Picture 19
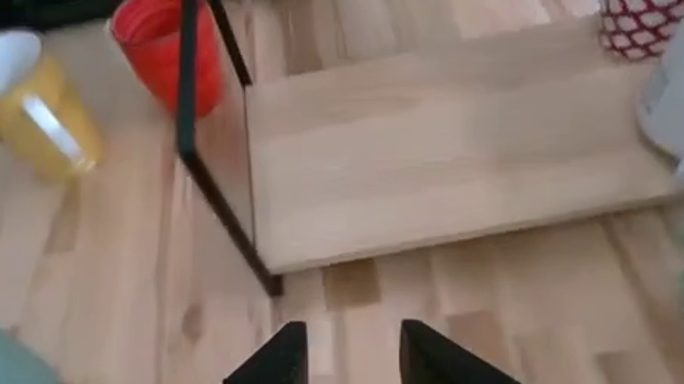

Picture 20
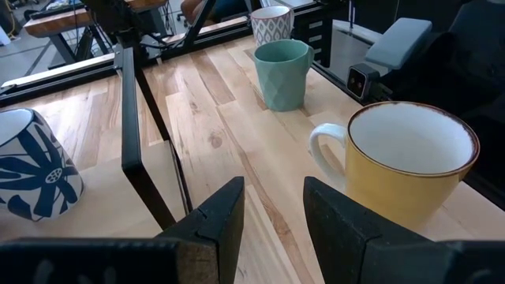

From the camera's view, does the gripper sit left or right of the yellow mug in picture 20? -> left
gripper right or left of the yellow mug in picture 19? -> right
